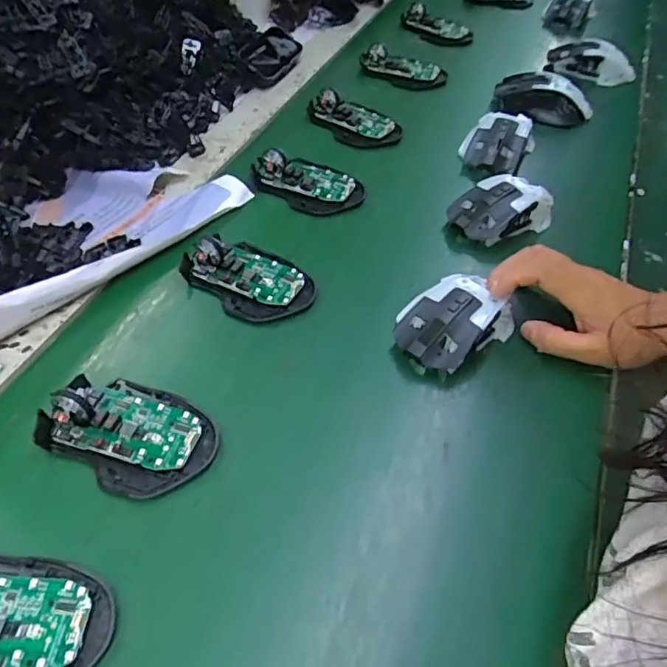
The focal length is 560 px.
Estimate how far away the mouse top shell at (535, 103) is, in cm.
69.5
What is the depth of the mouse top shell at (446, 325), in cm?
42.6
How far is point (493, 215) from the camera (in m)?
0.511
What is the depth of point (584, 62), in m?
0.756
